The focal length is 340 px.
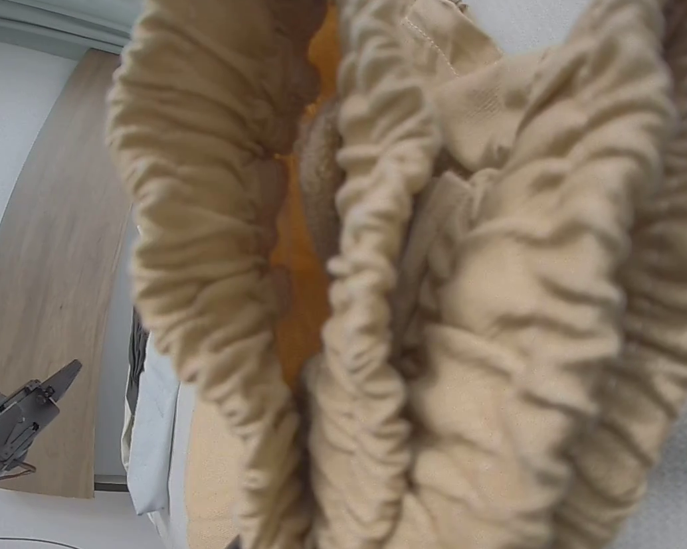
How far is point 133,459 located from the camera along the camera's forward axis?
0.44m

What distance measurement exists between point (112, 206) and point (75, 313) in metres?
0.35

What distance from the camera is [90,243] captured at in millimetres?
903

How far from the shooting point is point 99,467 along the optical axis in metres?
0.75

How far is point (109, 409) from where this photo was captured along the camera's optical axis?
812 mm

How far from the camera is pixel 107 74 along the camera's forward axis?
3.437 feet

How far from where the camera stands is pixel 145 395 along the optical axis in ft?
1.56

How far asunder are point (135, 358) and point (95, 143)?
877 millimetres

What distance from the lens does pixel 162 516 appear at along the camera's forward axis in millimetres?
392

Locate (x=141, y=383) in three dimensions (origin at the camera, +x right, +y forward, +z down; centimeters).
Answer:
(-32.3, 49.2, 17.1)

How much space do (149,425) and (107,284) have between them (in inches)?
25.45

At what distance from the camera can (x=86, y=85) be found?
993 mm

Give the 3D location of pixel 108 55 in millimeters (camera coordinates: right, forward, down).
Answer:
(-927, 1063, -852)

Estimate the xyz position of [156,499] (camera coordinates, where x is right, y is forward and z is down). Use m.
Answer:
(-0.249, 0.370, 0.291)

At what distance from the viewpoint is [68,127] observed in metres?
0.94
